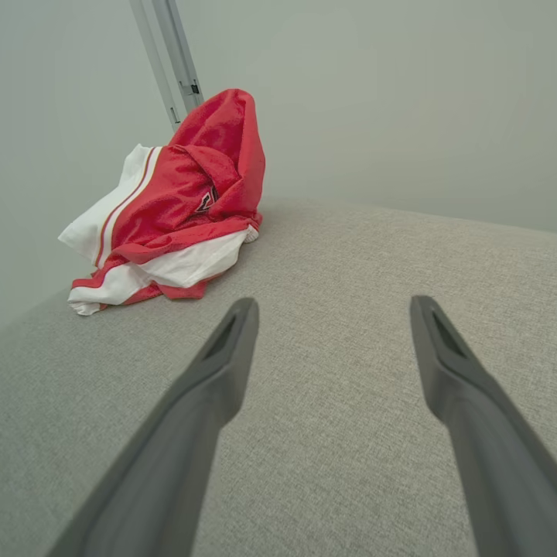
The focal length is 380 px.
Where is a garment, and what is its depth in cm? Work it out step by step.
Location: (174, 205)
Endpoints: (77, 313), (258, 132)
Apparent span = sqrt((258 - 77)**2 + (313 - 132)**2) = 256 px
Physical span ~ 26.8 cm
Distance = focal length * physical span / apparent span = 380 * 26.8 / 256 = 39.8 cm
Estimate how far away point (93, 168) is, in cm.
76.7
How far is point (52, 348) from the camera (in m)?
0.36
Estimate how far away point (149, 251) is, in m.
0.36
